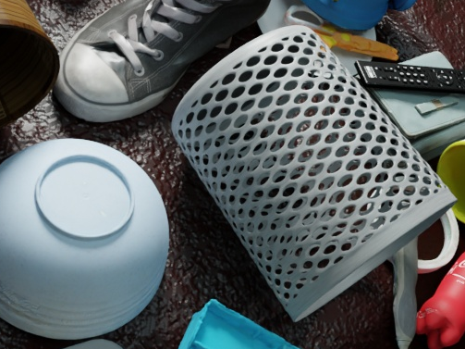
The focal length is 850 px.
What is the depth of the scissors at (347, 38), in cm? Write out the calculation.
Edge pixels: (285, 11), (396, 61)
True span across the line of sight ~ 11.9 cm
Apparent span = sqrt((396 - 285)**2 + (61 - 11)**2) = 122 px
Distance from the camera = focal length * true span / apparent span = 850 * 11.9 / 122 = 82.9 cm
